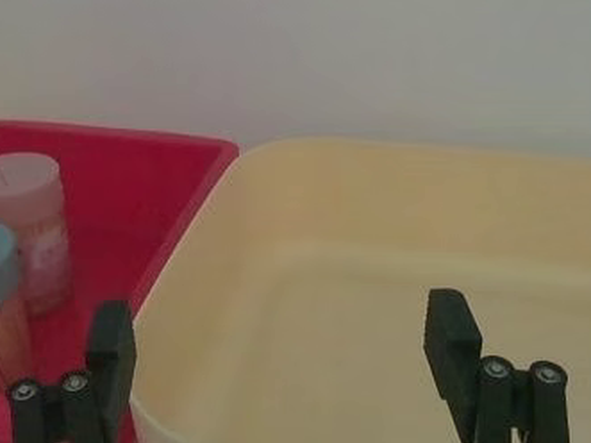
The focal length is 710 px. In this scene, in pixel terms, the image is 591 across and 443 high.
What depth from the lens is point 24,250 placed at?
369 millimetres

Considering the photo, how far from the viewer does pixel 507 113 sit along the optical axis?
51.8cm

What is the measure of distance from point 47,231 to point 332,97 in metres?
0.247

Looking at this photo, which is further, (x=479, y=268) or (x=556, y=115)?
(x=556, y=115)

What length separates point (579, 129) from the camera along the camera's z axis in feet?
1.693

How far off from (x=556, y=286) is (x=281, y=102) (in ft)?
0.771

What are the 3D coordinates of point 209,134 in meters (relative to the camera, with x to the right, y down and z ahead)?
(-0.069, -0.070, 0.562)

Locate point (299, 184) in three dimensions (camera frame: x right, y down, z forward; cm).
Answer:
(0.2, -2.3, 44.3)

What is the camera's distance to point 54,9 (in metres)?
0.531

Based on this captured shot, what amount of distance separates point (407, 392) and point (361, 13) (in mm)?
269

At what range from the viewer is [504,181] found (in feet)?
1.412

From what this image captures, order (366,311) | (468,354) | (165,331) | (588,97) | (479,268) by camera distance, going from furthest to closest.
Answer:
(588,97), (479,268), (366,311), (165,331), (468,354)

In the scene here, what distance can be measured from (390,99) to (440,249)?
0.132 metres

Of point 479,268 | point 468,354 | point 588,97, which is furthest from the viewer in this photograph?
point 588,97

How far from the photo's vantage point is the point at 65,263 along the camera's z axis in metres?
0.397

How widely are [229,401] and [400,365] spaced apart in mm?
92

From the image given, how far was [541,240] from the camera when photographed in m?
0.442

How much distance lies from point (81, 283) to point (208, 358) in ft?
0.357

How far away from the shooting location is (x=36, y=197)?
36.0 cm

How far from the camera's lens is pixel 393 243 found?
0.456 m

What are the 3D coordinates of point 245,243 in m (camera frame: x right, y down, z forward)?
(-0.031, 0.013, 0.428)

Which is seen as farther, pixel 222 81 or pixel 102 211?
pixel 222 81

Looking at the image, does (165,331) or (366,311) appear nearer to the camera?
(165,331)
